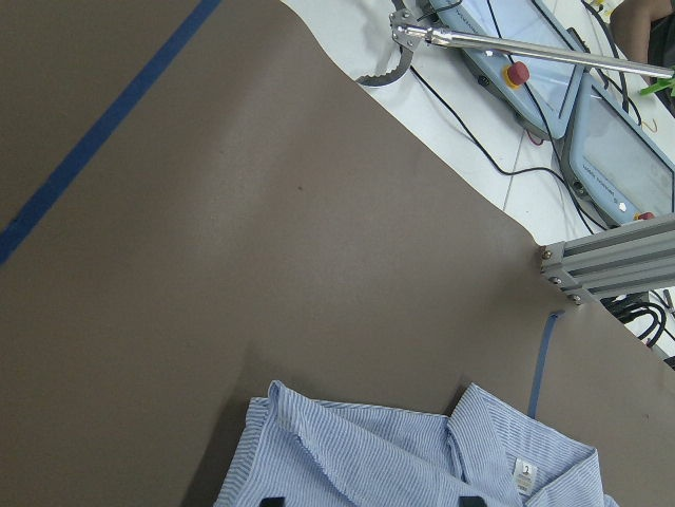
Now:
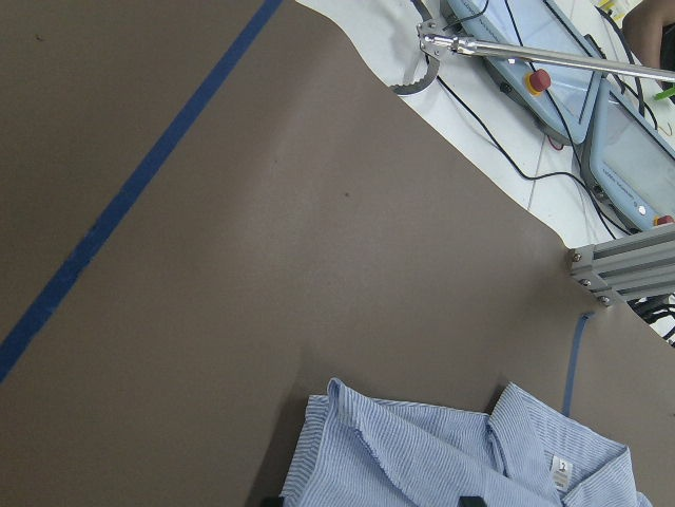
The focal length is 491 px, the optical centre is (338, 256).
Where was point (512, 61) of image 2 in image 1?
[489, 54]
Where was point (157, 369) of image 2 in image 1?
[81, 371]
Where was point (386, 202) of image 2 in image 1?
[343, 196]
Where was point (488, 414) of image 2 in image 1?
[448, 416]
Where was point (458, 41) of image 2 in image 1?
[432, 32]
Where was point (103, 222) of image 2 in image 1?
[25, 215]
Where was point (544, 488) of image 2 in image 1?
[506, 492]
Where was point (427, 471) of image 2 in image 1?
[377, 477]
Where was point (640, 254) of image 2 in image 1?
[609, 251]
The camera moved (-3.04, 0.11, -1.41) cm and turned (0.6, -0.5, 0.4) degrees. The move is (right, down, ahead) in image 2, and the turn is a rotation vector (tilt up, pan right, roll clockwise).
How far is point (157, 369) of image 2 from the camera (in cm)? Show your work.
Same point in image 1: (81, 371)
Lens distortion: small
Corrected for the turn = (81, 371) rotated by (-0.6, 0.5, -0.4) degrees = (87, 378)
Parallax in x = 87 - 157 = -70 px
Pixels from centre = 87 - 338 = -251 px
Depth = (focal length * move right - pixels from centre * move ahead) / parallax = (491 * (-3.04) - (-251) * (-1.41)) / (-70) = (-1492.64 - 353.91) / (-70) = -1846.55 / (-70) = 26.4 cm
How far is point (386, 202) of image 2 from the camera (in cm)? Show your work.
Same point in image 1: (343, 196)
Lens distortion: small
Corrected for the turn = (343, 196) rotated by (-0.6, 0.5, -0.4) degrees = (347, 201)
Parallax in x = 347 - 386 = -39 px
Pixels from centre = 347 - 338 = 9 px
Depth = (focal length * move right - pixels from centre * move ahead) / parallax = (491 * (-3.04) - 9 * (-1.41)) / (-39) = (-1492.64 - (-12.69)) / (-39) = -1479.95 / (-39) = 37.9 cm
